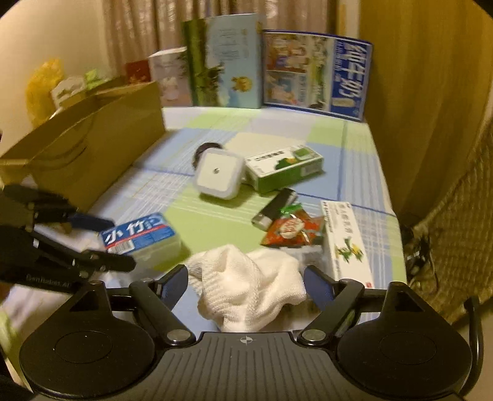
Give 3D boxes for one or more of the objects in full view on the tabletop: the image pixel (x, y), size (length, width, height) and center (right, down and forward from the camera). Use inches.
- red snack packet: [295, 228]; [2.4, 2.3, 1.3]; [2.2, 1.1, 10.0] in

